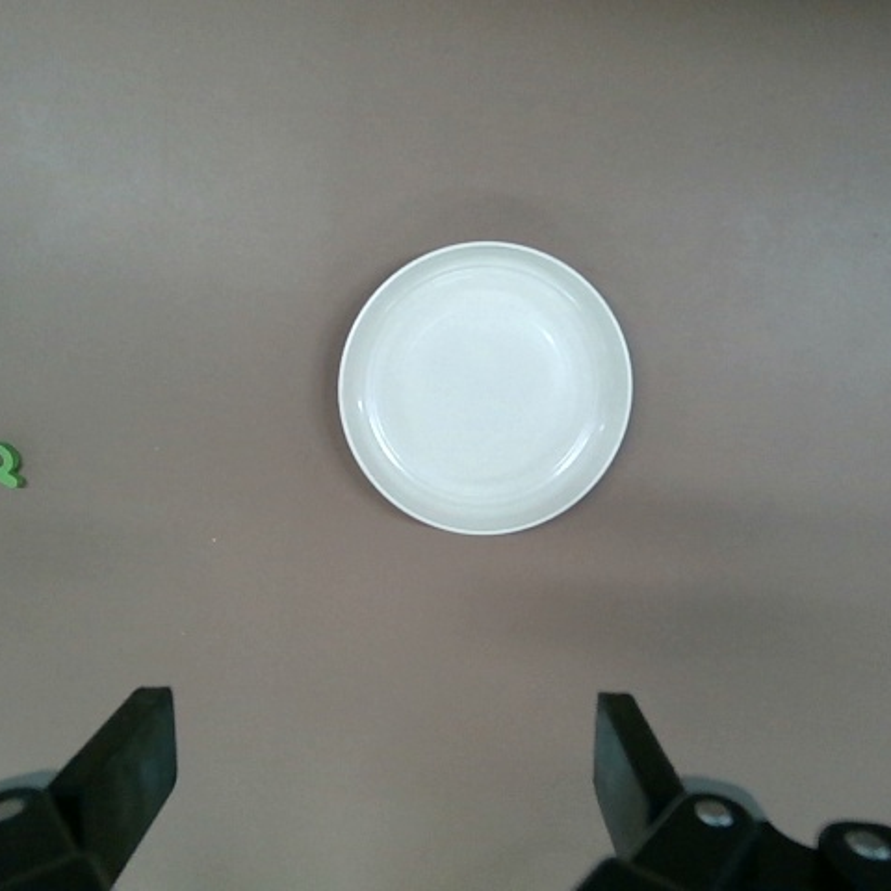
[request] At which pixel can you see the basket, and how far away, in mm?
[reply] I can't see the basket here.
[request] Where in the image do you see a beige plate, and how far from the camera (in mm)?
[reply] (485, 387), 502 mm
